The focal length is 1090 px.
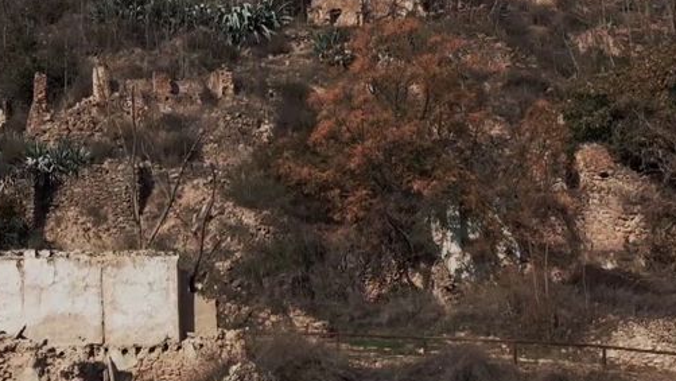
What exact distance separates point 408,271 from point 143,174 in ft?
22.9

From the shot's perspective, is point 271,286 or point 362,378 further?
point 271,286

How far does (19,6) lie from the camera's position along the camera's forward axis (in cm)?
3376

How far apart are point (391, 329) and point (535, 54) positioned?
1482cm

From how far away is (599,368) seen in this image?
1714cm

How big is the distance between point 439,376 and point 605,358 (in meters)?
3.21

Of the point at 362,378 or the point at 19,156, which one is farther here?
the point at 19,156

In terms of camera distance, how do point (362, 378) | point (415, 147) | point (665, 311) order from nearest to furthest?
point (362, 378), point (665, 311), point (415, 147)

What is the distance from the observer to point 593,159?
939 inches

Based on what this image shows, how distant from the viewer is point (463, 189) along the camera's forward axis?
22633 millimetres

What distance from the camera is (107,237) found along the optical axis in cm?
2420

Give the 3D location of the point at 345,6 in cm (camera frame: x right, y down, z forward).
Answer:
(21, -579, 3445)

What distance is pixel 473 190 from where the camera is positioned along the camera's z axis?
2248cm

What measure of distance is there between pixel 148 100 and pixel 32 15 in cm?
793

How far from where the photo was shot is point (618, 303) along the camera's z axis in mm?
19457

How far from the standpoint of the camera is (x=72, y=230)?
80.2ft

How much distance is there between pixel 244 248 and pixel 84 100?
27.4 ft

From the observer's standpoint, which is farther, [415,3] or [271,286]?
[415,3]

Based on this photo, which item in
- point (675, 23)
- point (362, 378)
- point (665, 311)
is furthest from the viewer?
point (675, 23)

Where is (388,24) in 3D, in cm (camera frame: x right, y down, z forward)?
(122, -409, 2720)

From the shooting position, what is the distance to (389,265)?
22.5 m

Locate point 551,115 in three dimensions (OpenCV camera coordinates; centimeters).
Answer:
(478, -170, 2526)

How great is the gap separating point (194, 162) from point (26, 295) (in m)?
11.0
